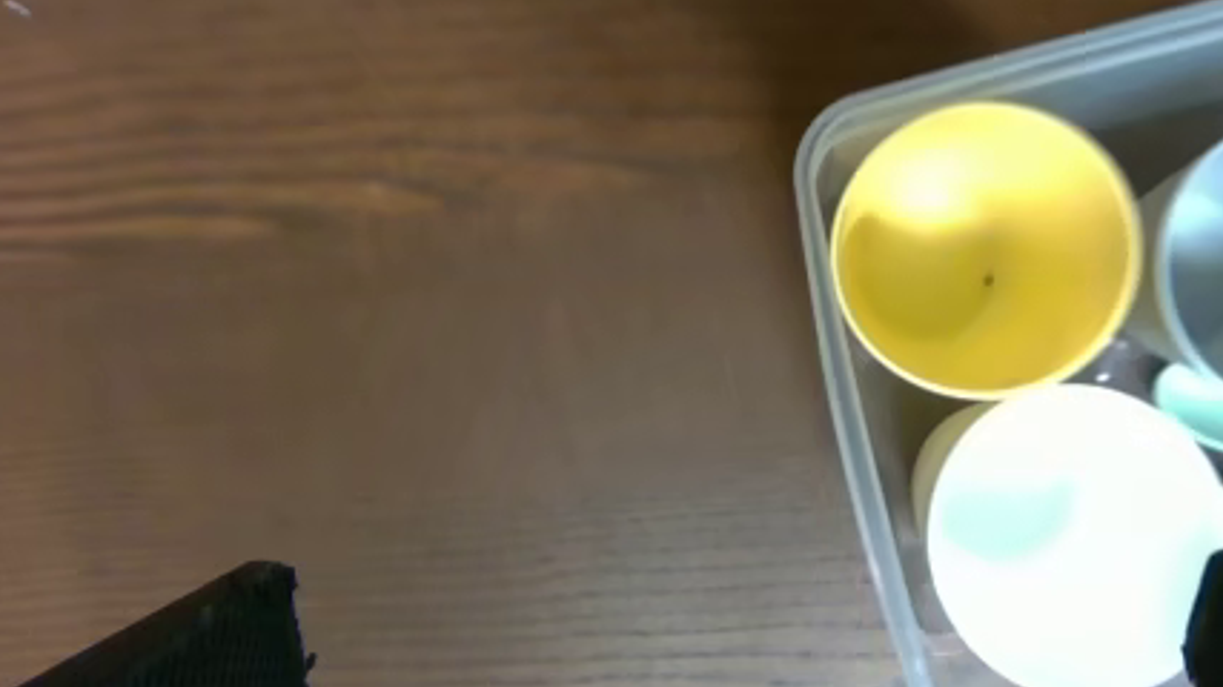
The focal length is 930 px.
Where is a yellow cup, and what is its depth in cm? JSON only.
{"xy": [989, 216], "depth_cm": 28.5}
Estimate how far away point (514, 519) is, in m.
0.323
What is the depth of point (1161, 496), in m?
0.232
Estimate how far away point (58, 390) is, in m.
0.328
